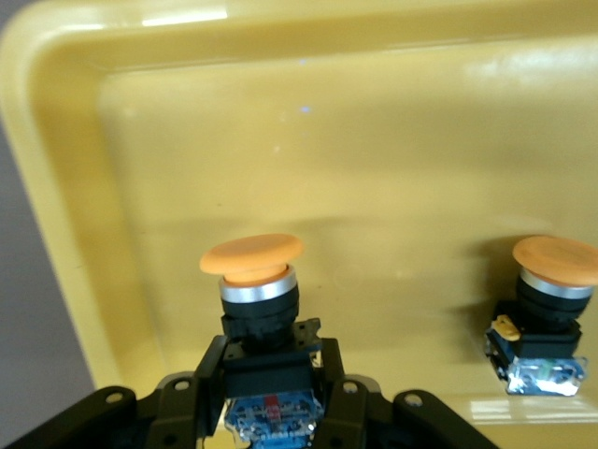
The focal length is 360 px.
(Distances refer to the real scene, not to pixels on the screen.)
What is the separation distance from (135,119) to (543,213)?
20.2cm

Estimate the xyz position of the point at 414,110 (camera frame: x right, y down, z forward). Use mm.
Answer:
(51, -52, 163)

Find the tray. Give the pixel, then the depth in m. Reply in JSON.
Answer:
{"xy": [392, 140], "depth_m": 0.168}

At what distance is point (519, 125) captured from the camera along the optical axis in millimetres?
163

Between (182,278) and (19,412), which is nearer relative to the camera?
(182,278)

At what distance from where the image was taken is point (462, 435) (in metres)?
0.09

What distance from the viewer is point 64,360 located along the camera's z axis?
21.8cm

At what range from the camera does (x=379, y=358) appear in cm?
21.1

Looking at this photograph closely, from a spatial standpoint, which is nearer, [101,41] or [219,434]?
[101,41]

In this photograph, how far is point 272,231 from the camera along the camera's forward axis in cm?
18.5

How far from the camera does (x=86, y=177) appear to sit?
164mm

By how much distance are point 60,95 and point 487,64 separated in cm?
18.1

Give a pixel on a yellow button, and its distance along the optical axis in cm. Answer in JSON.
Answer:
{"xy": [252, 258], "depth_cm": 13.0}

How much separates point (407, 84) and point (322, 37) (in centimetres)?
4.3

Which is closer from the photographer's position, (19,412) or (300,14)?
(300,14)

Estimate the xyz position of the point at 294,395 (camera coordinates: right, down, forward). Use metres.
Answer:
(-0.002, 0.062, 0.133)

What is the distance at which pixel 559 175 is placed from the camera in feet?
0.56

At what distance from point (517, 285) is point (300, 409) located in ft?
0.40

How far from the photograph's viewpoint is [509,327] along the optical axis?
0.575ft
